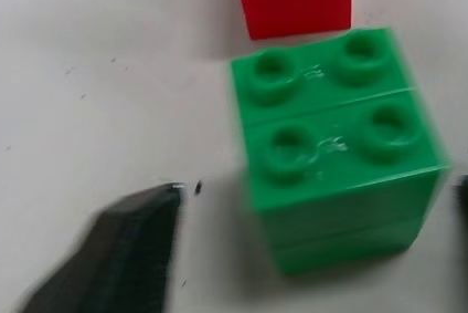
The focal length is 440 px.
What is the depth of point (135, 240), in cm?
7.3
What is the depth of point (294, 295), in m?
0.095
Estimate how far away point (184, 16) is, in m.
0.140
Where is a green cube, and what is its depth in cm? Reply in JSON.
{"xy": [347, 160], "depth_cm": 7.5}
